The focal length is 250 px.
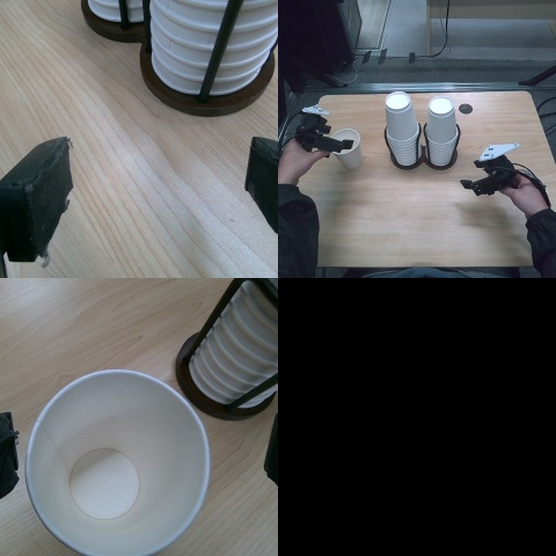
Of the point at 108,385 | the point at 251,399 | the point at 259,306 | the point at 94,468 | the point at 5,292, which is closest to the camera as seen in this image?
the point at 108,385

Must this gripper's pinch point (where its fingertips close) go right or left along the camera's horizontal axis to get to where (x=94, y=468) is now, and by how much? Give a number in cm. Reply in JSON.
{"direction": "left", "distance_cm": 3.7}

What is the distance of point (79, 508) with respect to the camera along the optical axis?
0.639 ft

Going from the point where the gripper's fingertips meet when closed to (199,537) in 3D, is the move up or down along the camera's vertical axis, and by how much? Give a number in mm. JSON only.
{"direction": "down", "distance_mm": 98}

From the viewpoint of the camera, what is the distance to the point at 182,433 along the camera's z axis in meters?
0.14

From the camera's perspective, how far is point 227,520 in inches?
8.80

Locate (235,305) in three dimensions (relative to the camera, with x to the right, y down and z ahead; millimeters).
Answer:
(66, -77, 180)

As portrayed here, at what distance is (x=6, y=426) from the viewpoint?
3.16 inches

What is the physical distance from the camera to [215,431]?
255 mm

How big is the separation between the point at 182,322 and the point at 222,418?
4.97 inches

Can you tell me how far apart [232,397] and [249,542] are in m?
0.12

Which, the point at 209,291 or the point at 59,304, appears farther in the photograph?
the point at 209,291

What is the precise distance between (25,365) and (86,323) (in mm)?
84

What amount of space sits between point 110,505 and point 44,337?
0.605 feet

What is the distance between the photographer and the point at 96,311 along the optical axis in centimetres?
28.6

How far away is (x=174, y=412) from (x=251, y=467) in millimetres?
144

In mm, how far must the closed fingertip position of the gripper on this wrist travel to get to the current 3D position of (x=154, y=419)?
46

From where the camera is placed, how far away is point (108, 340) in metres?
0.27

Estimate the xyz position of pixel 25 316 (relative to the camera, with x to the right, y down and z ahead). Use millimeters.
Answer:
(-126, -111, 266)

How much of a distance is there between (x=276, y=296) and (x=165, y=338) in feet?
0.49

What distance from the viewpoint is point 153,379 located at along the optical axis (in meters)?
0.13

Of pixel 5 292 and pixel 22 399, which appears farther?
pixel 5 292

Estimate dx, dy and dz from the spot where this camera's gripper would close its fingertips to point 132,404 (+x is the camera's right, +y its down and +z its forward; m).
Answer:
(-0.003, -0.009, 0.043)

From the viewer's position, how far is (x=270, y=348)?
17.6 centimetres

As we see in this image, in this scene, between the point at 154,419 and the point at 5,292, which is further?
the point at 5,292

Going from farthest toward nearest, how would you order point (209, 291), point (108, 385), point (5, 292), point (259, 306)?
point (209, 291)
point (5, 292)
point (259, 306)
point (108, 385)

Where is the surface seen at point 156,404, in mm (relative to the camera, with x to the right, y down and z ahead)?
(10, -7, 147)
